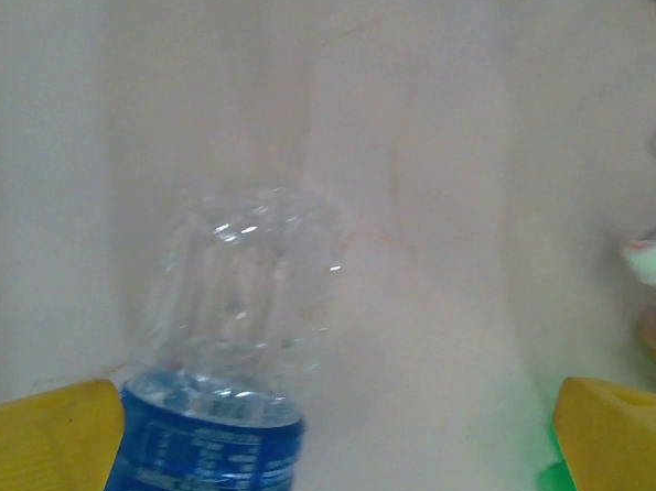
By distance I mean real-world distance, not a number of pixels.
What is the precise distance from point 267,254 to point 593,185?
168mm

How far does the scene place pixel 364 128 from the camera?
0.674ft

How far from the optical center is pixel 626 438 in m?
0.07

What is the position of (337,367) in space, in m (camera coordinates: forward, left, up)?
(0.188, -0.004, -0.053)

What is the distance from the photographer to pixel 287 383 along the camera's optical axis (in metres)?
0.18

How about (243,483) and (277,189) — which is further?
(277,189)

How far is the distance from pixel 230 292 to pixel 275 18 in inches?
5.22

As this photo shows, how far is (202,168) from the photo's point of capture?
0.19 meters

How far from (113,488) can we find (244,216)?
11.1 cm

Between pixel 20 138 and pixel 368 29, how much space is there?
167 mm

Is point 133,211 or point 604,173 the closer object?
point 133,211

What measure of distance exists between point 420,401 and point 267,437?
8.8cm

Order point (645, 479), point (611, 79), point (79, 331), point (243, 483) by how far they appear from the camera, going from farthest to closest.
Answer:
point (611, 79) → point (79, 331) → point (243, 483) → point (645, 479)

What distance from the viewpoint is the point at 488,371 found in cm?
19.7

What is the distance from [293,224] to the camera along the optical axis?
194 millimetres

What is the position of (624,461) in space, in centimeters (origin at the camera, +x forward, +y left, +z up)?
(7.2, -5.0, -3.6)

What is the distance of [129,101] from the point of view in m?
0.19

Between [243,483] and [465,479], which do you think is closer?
[243,483]

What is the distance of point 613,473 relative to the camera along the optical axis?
2.96 inches

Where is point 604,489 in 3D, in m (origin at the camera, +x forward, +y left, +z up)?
(0.078, -0.050, -0.044)

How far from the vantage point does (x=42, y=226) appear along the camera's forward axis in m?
0.18

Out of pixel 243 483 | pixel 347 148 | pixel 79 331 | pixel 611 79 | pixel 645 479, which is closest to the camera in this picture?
pixel 645 479
